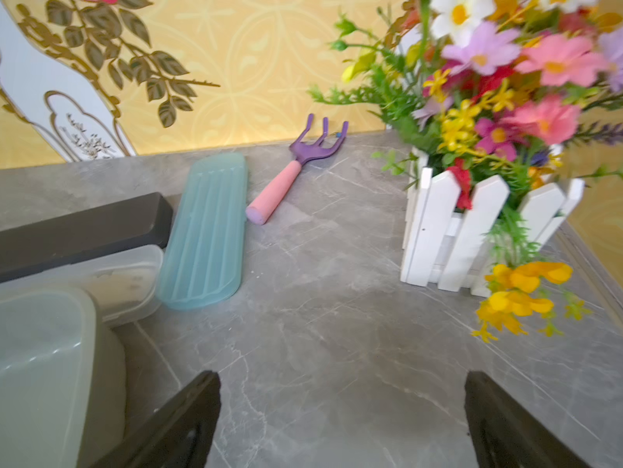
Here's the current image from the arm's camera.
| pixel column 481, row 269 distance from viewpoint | 21 cm |
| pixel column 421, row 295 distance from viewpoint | 24 cm |
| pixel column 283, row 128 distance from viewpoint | 46 cm |
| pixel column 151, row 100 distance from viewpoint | 43 cm |
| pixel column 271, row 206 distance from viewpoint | 32 cm |
